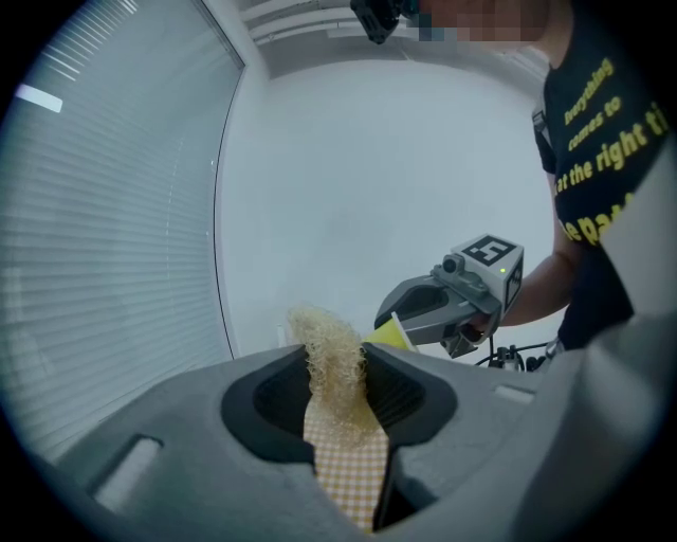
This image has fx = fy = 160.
Along the camera's viewing axis, pixel [336, 384] is 8.6 cm out.
The depth of pixel [325, 264] is 69.7 cm.
The distance from the camera to pixel [471, 164] is 60.2 cm.
